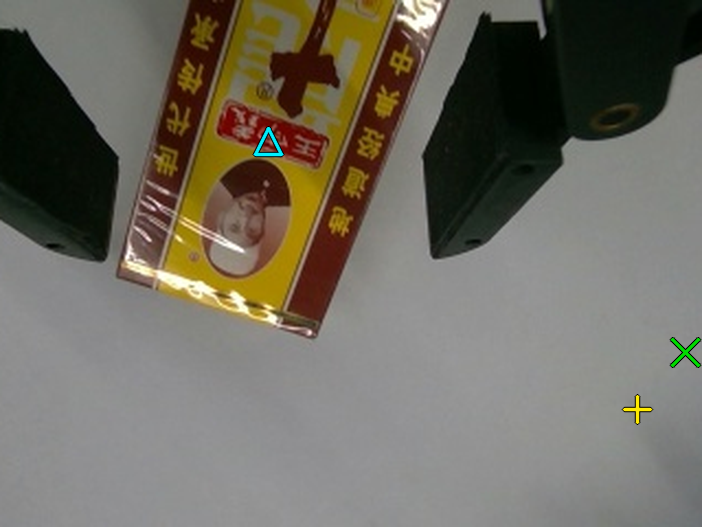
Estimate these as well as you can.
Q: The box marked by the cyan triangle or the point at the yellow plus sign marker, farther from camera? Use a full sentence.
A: Of the pair the box marked by the cyan triangle and the point at the yellow plus sign marker, the one farther out is the point at the yellow plus sign marker.
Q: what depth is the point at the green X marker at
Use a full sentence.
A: The depth of the point at the green X marker is 18.1 cm.
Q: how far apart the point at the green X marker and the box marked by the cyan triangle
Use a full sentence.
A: A straight line from the point at the green X marker to the box marked by the cyan triangle would be 16.6 cm long.
